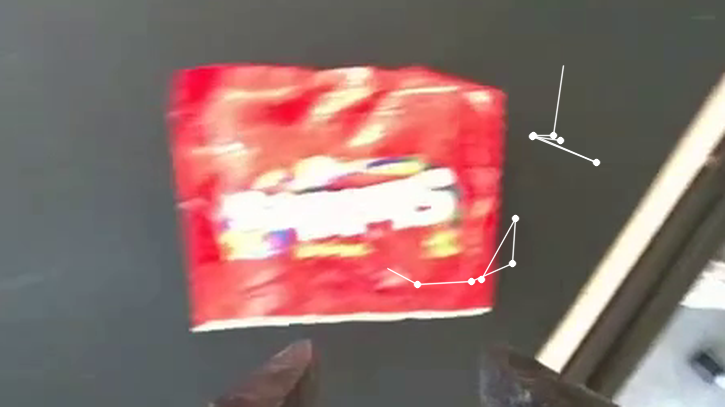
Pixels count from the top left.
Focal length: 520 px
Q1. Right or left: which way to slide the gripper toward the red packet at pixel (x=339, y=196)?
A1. Left.

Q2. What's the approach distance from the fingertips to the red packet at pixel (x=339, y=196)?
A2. 4.1 centimeters or so.

